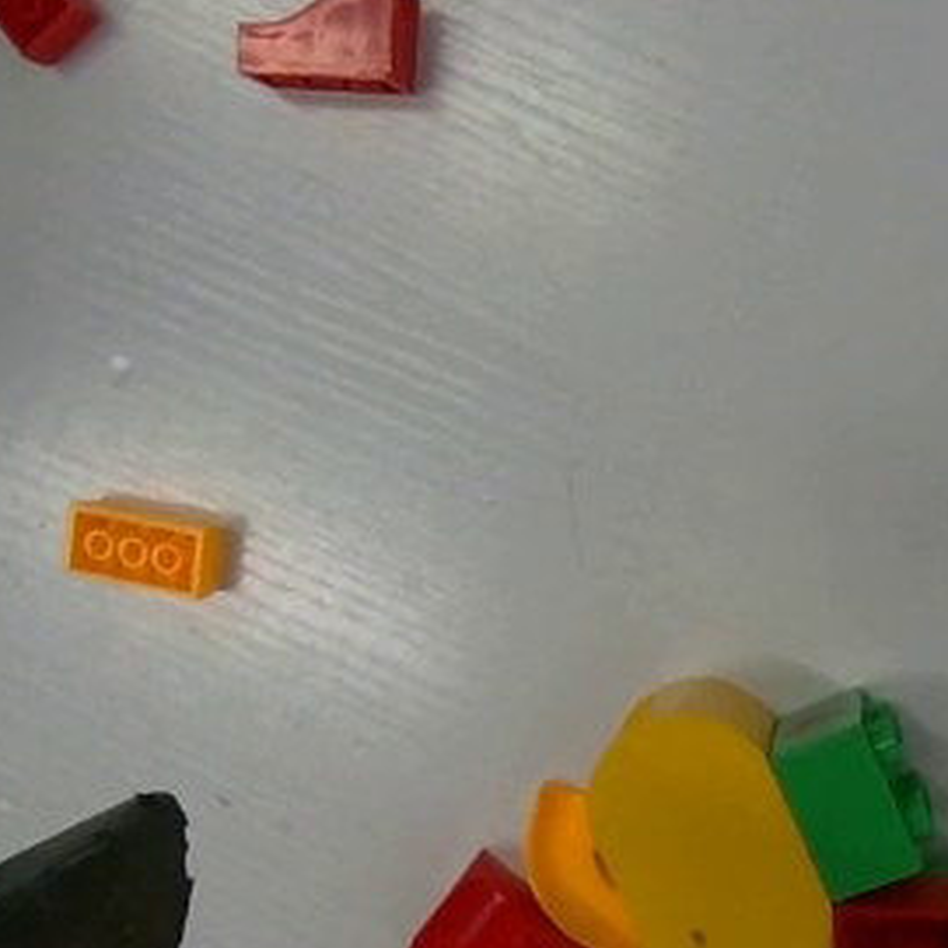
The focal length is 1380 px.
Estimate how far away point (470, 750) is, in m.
0.31
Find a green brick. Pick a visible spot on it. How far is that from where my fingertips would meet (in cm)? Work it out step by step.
Where the fingertips would meet: at (573, 831), depth: about 14.9 cm
Green brick: at (862, 809), depth: about 26.3 cm
Ahead = object depth - fingertip depth = 26.3 - 14.9 = 11.4 cm
Right of the fingertips: about 5.1 cm
Down from the fingertips: about 1.0 cm
Straight-line distance = sqrt(ahead^2 + right^2 + down^2) = sqrt(11.4^2 + 5.1^2 + 1.0^2) = 12.5 cm
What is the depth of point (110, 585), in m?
0.31
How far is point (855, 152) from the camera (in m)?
0.27
